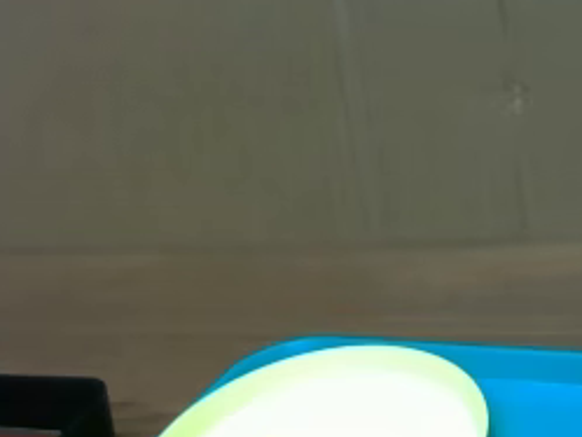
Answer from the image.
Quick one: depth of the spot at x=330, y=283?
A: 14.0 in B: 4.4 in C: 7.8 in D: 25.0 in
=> D
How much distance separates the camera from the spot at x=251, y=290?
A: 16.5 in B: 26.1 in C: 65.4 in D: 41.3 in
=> B
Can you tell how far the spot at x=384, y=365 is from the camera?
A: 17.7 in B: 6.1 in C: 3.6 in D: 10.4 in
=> A
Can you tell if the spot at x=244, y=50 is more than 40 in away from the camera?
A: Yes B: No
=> B
